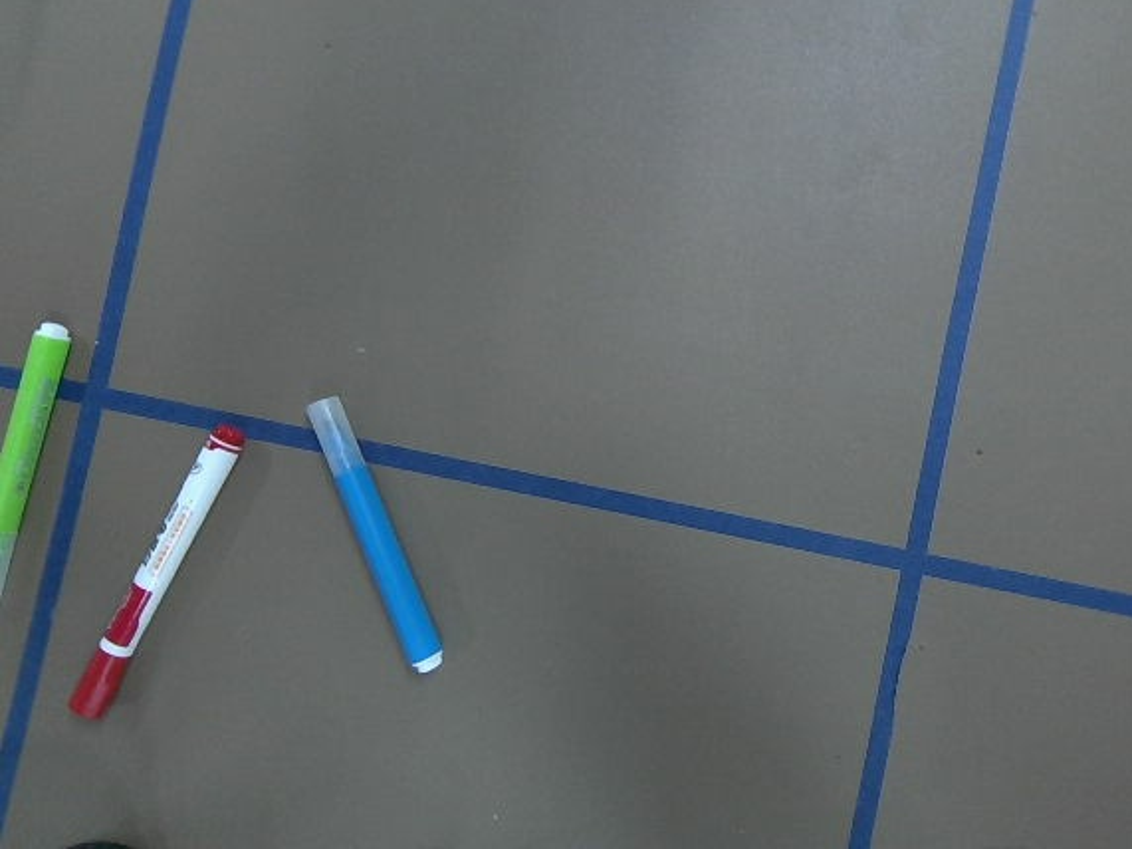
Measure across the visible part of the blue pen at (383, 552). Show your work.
True size ~ 13.4 cm
Edge pixels: (321, 399), (431, 669)
Size in the image = sqrt((431 - 321)**2 + (669 - 399)**2) = 292 px
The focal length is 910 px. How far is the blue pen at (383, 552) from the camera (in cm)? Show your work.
Depth = focal length * true size / size in the image = 910 * 13.4 / 292 = 41.8 cm
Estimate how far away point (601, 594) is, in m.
0.430
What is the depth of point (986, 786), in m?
0.428
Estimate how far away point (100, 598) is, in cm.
42.9
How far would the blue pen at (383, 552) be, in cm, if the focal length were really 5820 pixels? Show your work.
Depth = focal length * true size / size in the image = 5820 * 13.4 / 292 = 267.1 cm
